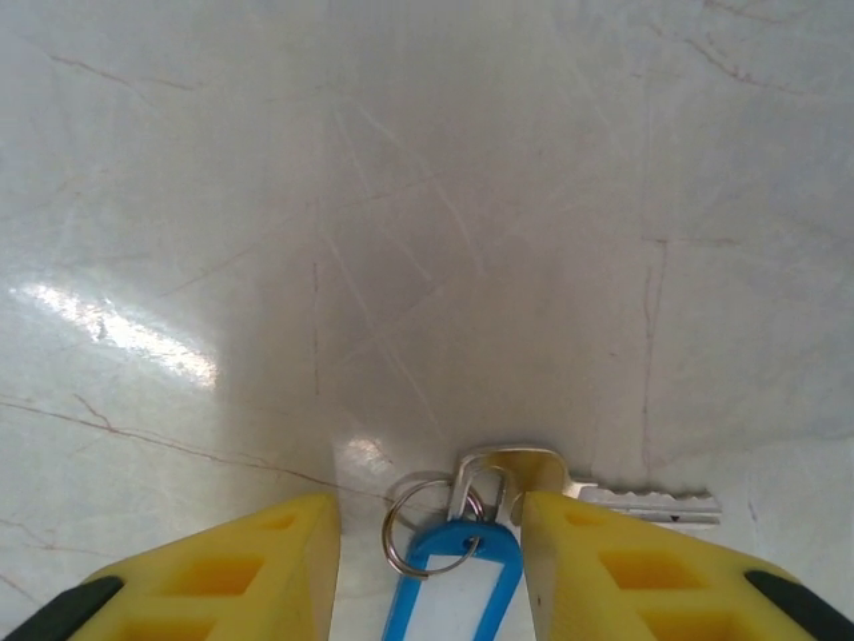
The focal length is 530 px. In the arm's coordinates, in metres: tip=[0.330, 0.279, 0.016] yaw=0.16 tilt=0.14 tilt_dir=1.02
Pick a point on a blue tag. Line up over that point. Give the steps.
Blue tag: pixel (447, 588)
Spot straight below the gripper: (427, 511)
Gap right in the image ≈ 0.004 m
Gap up in the image ≈ -0.020 m
Image right, in the arm's axes = (cos(yaw), sin(yaw)) = (cos(0.16), sin(0.16)) = (0.987, 0.159)
Image up, in the arm's axes = (-sin(yaw), cos(yaw)) = (-0.159, 0.987)
Move = gap right · image right + gap up · image up = 0.004 · (0.987, 0.159) + (-0.020) · (-0.159, 0.987) = (0.007, -0.019) m
Goal = tip + move = (0.330, 0.279) + (0.007, -0.019) = (0.337, 0.260) m
Length of the move = √(0.007² + (-0.019)²) = 0.02025 m
Lined up to begin with (within 0.02 m)? 0.02025 ≥ 0.02, so no
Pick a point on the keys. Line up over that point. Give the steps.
Keys: pixel (627, 501)
Spot straight below the gripper: (427, 511)
Gap right in the image ≈ 0.037 m
Gap up in the image ≈ 0.000 m
Image right, in the arm's axes = (cos(yaw), sin(yaw)) = (cos(0.16), sin(0.16)) = (0.987, 0.159)
Image up, in the arm's axes = (-sin(yaw), cos(yaw)) = (-0.159, 0.987)
Move = gap right · image right + gap up · image up = 0.037 · (0.987, 0.159) + 0.000 · (-0.159, 0.987) = (0.037, 0.006) m
Goal = tip + move = (0.330, 0.279) + (0.037, 0.006) = (0.367, 0.285) m
Length of the move = √(0.037² + 0.006²) = 0.037 m
Lined up to begin with (within 0.02 m)? 0.037 ≥ 0.02, so no
